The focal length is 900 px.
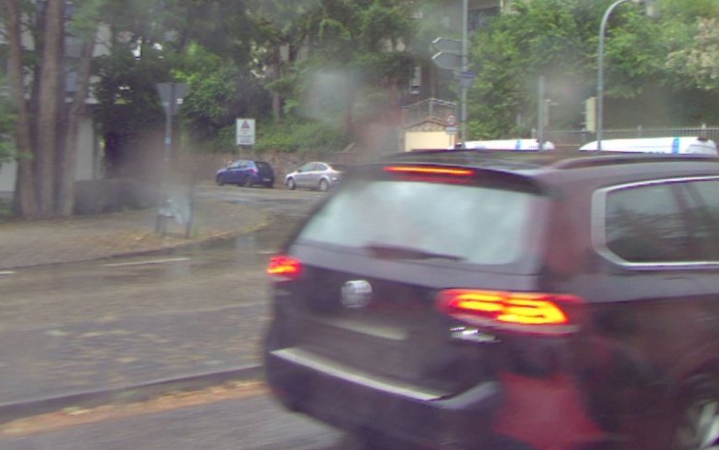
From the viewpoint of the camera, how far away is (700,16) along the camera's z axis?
3777cm

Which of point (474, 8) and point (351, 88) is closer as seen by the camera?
point (474, 8)

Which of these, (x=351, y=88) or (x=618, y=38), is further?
(x=351, y=88)

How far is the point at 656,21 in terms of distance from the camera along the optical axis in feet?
126

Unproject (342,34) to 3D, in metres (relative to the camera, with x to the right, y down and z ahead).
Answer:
(-0.97, -9.76, 48.45)

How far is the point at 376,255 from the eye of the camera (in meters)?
3.72

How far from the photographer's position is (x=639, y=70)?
1488 inches

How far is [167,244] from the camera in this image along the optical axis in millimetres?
16842

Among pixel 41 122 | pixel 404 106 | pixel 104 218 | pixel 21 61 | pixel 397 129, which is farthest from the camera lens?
pixel 404 106

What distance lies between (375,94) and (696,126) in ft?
67.6

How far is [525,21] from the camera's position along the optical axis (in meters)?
40.9

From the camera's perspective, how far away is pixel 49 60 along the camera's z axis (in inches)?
709

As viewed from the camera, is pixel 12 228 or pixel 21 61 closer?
pixel 12 228

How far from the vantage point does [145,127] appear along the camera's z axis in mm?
25688

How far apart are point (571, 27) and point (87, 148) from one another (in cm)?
2331

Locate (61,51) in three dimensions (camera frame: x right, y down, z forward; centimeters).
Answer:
(-693, -387, 2010)

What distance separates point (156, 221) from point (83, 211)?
221cm

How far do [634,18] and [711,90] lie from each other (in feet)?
12.5

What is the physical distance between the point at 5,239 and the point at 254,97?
1890 inches

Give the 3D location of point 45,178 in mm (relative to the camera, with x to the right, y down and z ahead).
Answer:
(-6599, -903, 18228)

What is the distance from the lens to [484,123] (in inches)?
1743

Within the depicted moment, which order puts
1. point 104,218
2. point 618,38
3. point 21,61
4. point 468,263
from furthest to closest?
point 618,38 → point 21,61 → point 104,218 → point 468,263

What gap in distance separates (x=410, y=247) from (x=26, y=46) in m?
17.1
